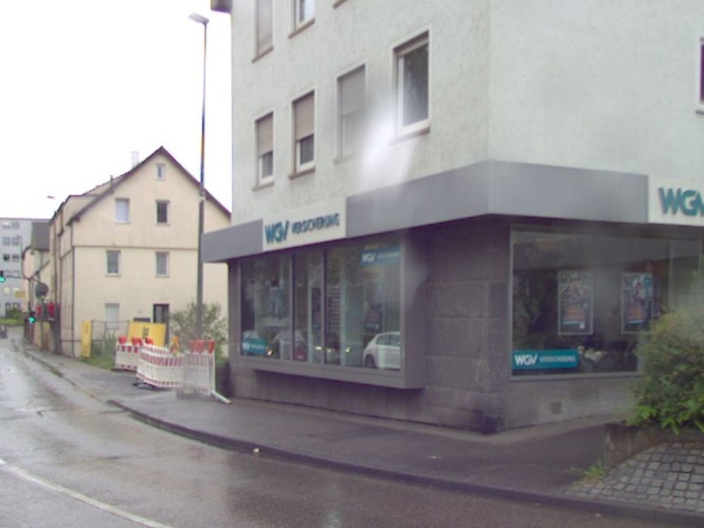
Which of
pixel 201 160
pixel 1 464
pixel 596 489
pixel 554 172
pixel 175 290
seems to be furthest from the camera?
pixel 175 290

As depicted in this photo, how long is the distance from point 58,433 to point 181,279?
3552 centimetres

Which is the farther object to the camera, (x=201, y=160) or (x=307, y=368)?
(x=201, y=160)

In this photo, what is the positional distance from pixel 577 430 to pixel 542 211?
2.99 metres

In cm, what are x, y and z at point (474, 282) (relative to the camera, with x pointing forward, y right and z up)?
(1242, 169, -26)

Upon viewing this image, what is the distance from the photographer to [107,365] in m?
37.4

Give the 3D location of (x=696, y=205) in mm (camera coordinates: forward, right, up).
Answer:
(12987, 4868, 779)

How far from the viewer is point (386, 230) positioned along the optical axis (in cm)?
1337

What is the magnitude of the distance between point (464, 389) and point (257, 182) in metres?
8.61

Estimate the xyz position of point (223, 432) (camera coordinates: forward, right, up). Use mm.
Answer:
(13975, -2103, -2670)

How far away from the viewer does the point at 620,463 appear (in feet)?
29.8

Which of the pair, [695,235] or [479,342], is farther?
[695,235]

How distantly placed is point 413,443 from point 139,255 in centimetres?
3889

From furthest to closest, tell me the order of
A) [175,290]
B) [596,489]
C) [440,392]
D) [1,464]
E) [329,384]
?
1. [175,290]
2. [329,384]
3. [440,392]
4. [1,464]
5. [596,489]

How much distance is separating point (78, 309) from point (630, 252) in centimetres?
3582

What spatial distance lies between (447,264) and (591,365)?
2760 millimetres

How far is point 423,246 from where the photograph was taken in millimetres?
13436

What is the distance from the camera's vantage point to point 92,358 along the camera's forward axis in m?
40.2

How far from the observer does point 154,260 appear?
48.9 m

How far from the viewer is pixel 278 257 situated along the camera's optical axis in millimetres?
17123

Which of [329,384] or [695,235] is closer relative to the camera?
[695,235]

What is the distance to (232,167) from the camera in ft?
67.2

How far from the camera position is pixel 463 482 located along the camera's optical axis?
364 inches
